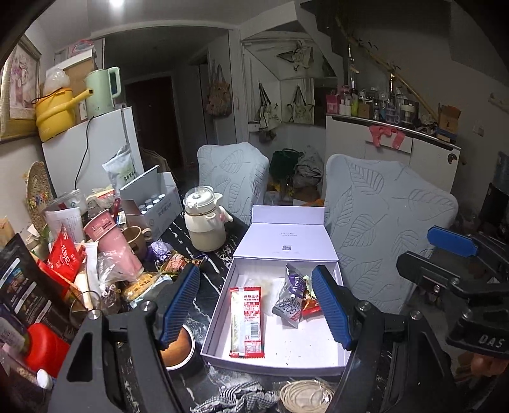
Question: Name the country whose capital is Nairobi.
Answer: Nairobi is the capital of Kenya.

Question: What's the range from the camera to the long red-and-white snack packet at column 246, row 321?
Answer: That's 12.0 in.

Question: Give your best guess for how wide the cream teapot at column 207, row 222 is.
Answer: 4.4 in or so.

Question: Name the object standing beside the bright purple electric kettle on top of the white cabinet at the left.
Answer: The kettle is pale green; a yellow pot is beside it.

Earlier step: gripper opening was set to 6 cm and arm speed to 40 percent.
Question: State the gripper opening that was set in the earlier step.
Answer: 6 cm

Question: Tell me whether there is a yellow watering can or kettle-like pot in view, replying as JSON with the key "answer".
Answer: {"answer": "yes"}

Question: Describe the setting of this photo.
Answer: It is a cluttered dining table inside a home, with covered chairs around it.

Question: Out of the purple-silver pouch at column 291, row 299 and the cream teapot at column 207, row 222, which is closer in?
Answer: That would be the purple-silver pouch.

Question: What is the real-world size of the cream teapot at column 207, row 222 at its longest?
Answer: around 6.6 in

